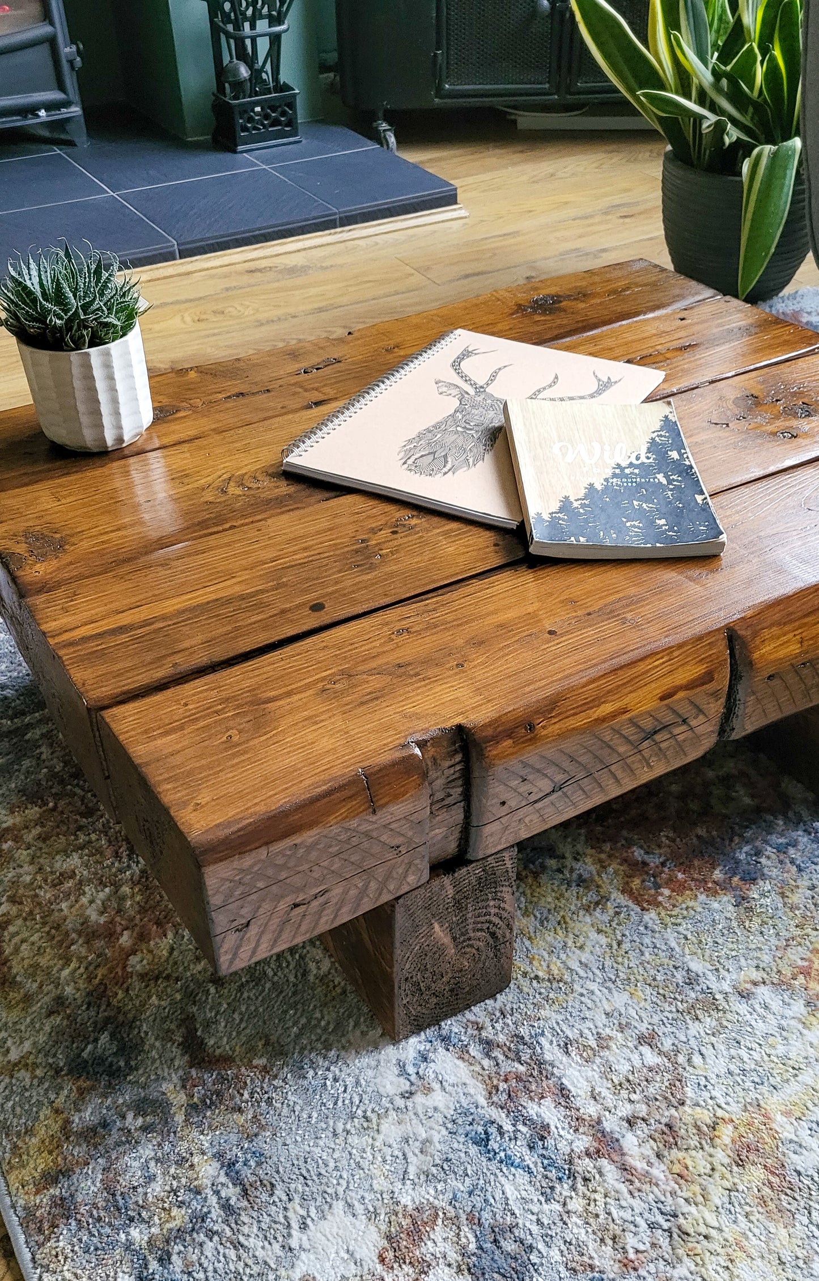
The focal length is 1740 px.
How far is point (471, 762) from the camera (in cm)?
111.3
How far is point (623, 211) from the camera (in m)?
2.692
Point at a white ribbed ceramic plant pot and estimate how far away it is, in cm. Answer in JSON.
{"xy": [91, 393], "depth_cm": 133.2}
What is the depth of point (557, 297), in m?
1.591
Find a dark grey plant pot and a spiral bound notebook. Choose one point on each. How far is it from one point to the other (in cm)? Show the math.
Dark grey plant pot: pixel (721, 228), depth ≈ 214.5 cm
Spiral bound notebook: pixel (454, 421), depth ≈ 136.4 cm
Offset across the image ≈ 48.5 cm
Depth offset = 214.5 - 136.4 = 78.1 cm
Distance = √(offset across the image² + depth offset²) = √(48.5² + 78.1²) = 91.9 cm
